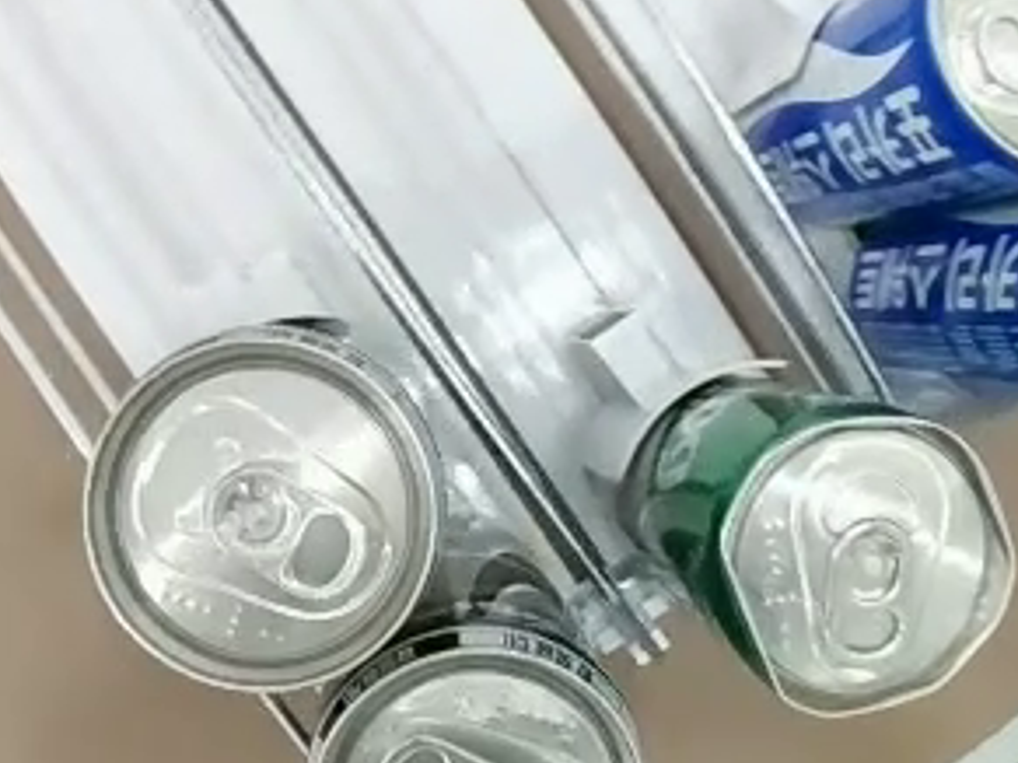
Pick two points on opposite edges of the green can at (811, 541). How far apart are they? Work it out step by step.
Actual span ~ 4.9 cm
Edge pixels: (717, 624), (942, 429)
Span in the image = sqrt((942 - 717)**2 + (624 - 429)**2) = 298 px
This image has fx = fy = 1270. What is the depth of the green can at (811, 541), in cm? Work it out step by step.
Depth = focal length * actual span / span in the image = 1270 * 4.9 / 298 = 20.9 cm
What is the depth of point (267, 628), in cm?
18.7
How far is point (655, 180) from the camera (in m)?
0.320
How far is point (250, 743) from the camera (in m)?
0.340
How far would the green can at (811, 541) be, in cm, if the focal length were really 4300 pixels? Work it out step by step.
Depth = focal length * actual span / span in the image = 4300 * 4.9 / 298 = 70.7 cm
